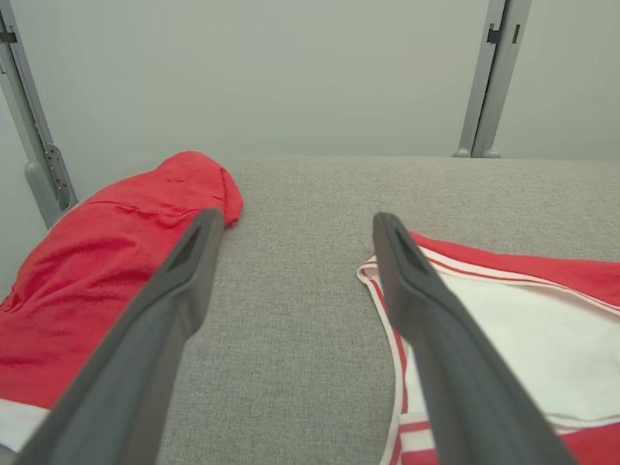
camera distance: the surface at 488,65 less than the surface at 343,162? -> No.
